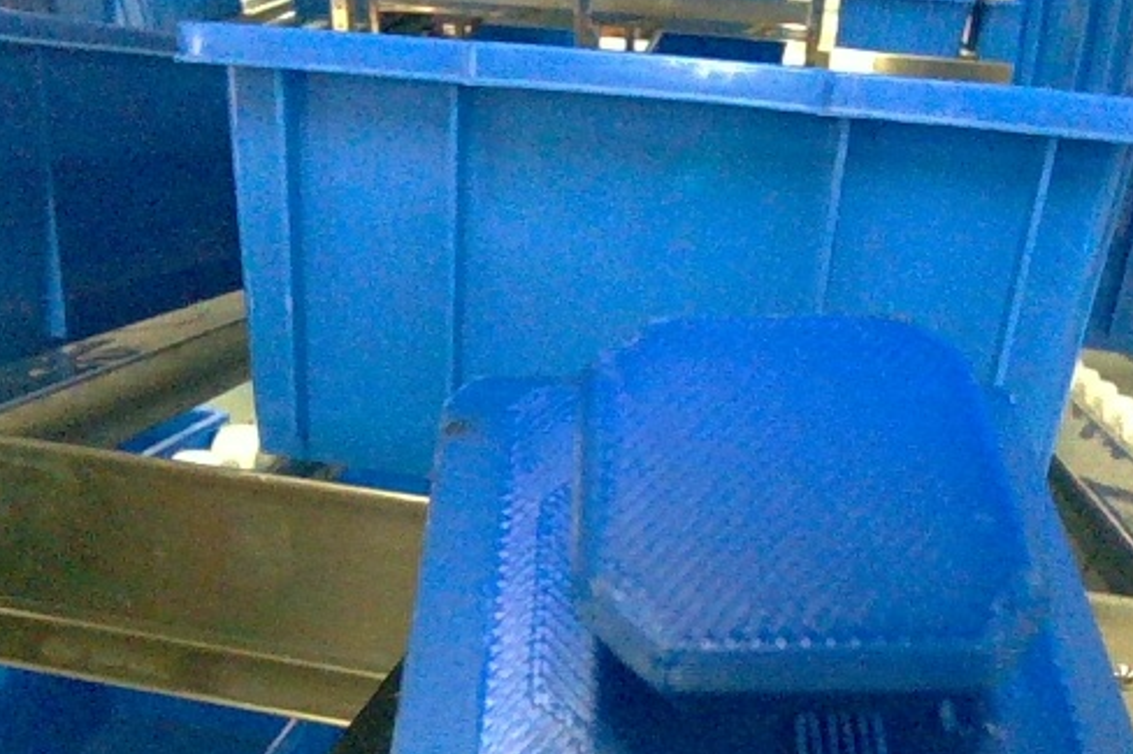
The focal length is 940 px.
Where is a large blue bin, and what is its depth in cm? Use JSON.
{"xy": [439, 240], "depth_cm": 34.1}
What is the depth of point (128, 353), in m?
0.453
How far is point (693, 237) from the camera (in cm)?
32.7
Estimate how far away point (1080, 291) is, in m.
0.322
